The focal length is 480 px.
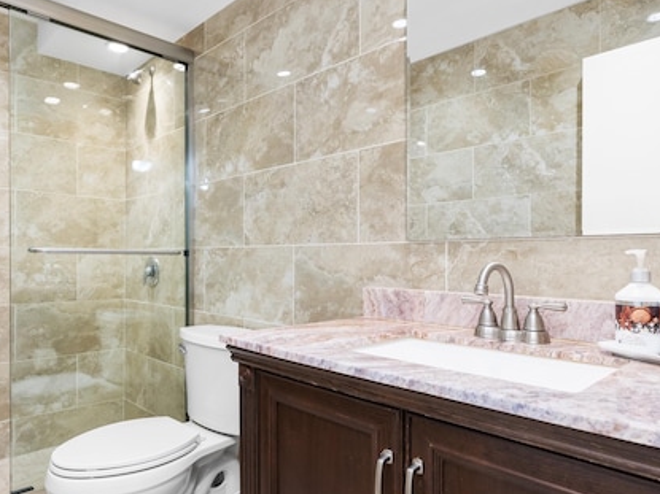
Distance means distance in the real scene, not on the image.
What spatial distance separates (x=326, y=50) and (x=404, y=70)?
363mm

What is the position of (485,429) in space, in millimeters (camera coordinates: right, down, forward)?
(226, 269, 723)

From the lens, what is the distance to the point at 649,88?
112cm

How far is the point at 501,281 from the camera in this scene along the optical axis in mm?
1325

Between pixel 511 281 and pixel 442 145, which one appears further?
pixel 442 145

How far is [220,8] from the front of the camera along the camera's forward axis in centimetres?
221

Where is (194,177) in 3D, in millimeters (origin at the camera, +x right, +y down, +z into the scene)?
(-670, -342, 2347)

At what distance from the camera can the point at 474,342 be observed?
1.18 meters

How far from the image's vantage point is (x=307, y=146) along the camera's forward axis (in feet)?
5.91

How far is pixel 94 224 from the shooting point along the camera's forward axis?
7.47 ft

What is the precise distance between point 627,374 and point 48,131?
89.6 inches

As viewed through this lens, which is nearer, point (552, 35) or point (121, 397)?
point (552, 35)

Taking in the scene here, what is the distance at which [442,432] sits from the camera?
781 mm

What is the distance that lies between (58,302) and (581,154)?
6.79 ft

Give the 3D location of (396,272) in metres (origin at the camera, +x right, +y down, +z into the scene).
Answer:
(0.20, 0.08, 1.52)

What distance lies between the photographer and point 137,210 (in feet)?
7.85

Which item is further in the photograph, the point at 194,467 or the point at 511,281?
the point at 194,467

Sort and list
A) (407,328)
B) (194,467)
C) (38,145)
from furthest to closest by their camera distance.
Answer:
(38,145)
(194,467)
(407,328)

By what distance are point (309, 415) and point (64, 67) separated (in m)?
1.96

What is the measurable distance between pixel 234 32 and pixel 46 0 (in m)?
0.75

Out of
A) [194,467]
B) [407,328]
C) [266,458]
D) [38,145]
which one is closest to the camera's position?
[266,458]

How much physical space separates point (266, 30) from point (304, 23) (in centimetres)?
23

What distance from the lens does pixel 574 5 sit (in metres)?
1.24
